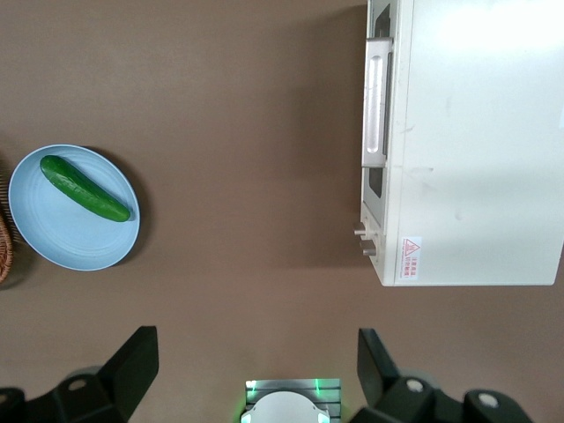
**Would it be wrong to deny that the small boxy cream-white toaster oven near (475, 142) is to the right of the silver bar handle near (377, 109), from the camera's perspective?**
Yes.

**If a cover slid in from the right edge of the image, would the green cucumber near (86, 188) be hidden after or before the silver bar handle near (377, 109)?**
After.

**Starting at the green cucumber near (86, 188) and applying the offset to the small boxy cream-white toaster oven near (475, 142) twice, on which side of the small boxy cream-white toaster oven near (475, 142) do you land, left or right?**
Right.

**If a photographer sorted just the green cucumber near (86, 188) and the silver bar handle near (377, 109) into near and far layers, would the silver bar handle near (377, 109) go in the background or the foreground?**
The foreground.

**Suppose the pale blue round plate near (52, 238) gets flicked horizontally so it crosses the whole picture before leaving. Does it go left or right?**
Right.

